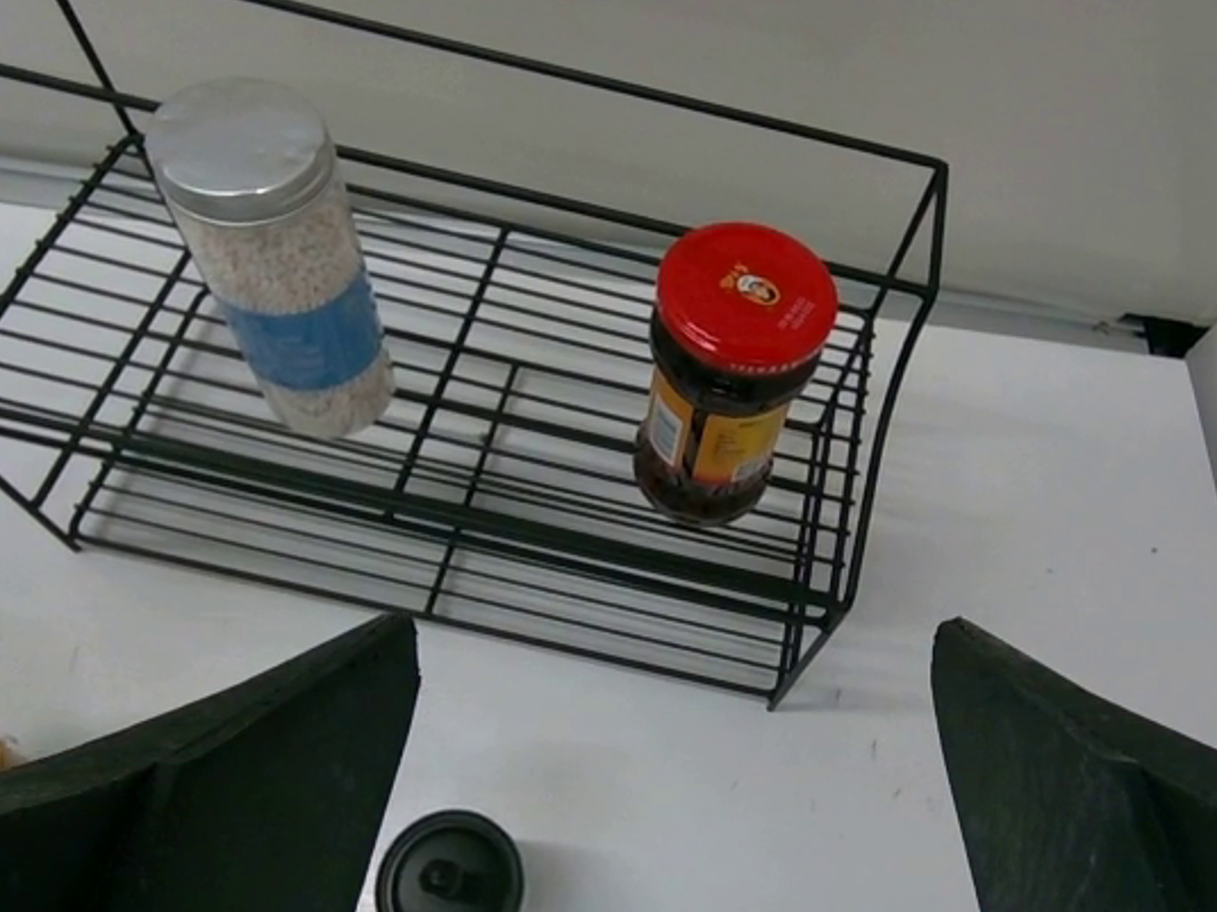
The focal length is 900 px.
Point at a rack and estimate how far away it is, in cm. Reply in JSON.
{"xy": [510, 392], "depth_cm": 60.6}
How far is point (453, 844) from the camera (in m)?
0.38
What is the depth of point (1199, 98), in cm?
54.0
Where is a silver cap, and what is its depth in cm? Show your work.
Position in the image: (242, 153)
Opposite edges: (158, 177), (322, 123)
Span in the image = sqrt((322 - 158)^2 + (177 - 123)^2) = 173 px
Actual span: about 5.6 cm
Depth = focal length * actual span / span in the image = 900 * 5.6 / 173 = 29.1 cm
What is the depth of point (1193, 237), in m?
0.64
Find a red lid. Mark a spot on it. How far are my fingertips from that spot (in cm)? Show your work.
Where the fingertips would meet: pixel (669, 638), depth: about 14.9 cm
Red lid: pixel (747, 296), depth: about 31.8 cm
Forward = object depth - fingertip depth = 31.8 - 14.9 = 16.9 cm
Right of the fingertips: about 2.1 cm
Down from the fingertips: about -10.0 cm
Total distance = sqrt(forward^2 + right^2 + down^2) = sqrt(16.9^2 + 2.1^2 + (-10.0)^2) = 19.7 cm
